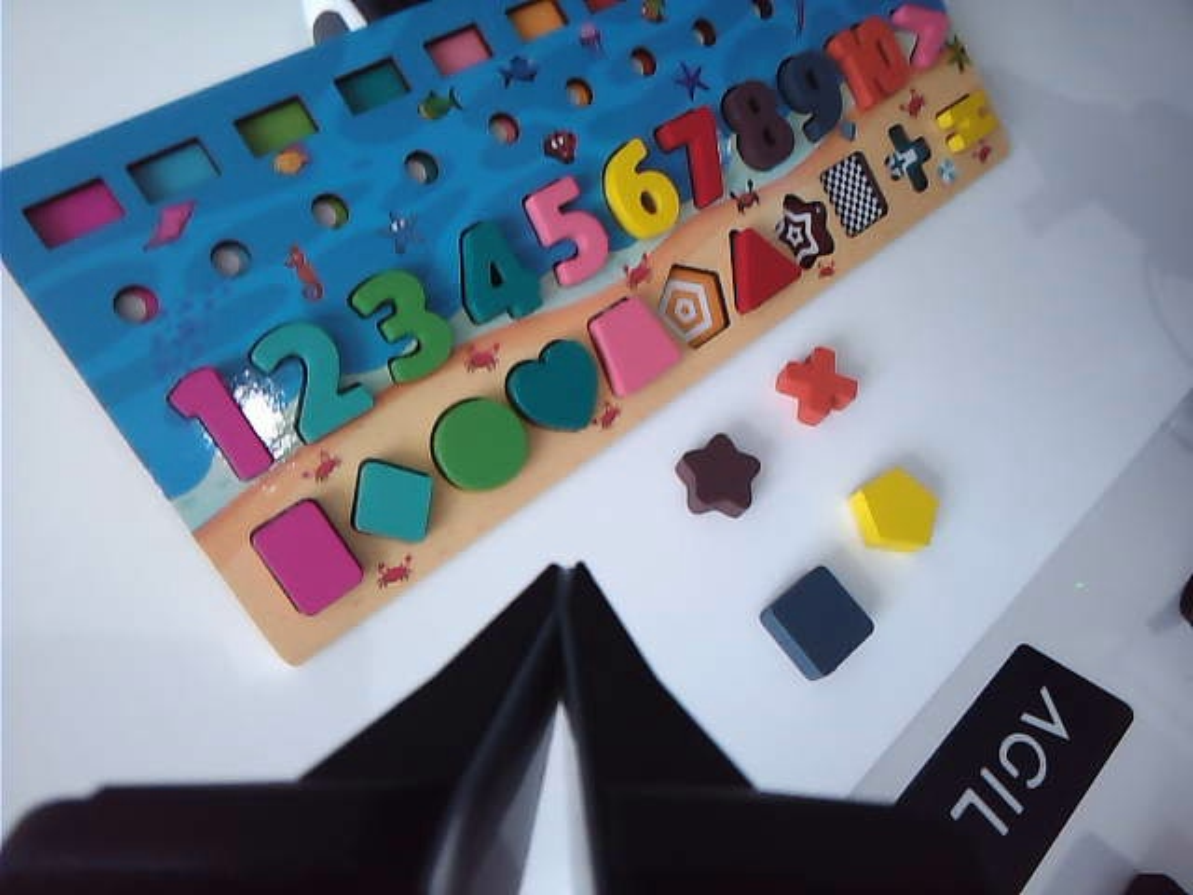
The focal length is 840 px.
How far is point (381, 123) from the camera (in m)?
0.311
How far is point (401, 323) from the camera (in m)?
0.305
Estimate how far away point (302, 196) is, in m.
0.297
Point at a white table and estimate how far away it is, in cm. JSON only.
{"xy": [1044, 336], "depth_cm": 42.2}
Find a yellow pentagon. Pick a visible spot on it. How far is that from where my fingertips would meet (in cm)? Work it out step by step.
Where the fingertips would meet: pixel (575, 576), depth: about 13.7 cm
Yellow pentagon: pixel (895, 509), depth: about 36.3 cm
Forward = object depth - fingertip depth = 36.3 - 13.7 = 22.6 cm
Right of the fingertips: about 12.9 cm
Down from the fingertips: about 0.5 cm
Total distance = sqrt(forward^2 + right^2 + down^2) = sqrt(22.6^2 + 12.9^2 + 0.5^2) = 26.0 cm
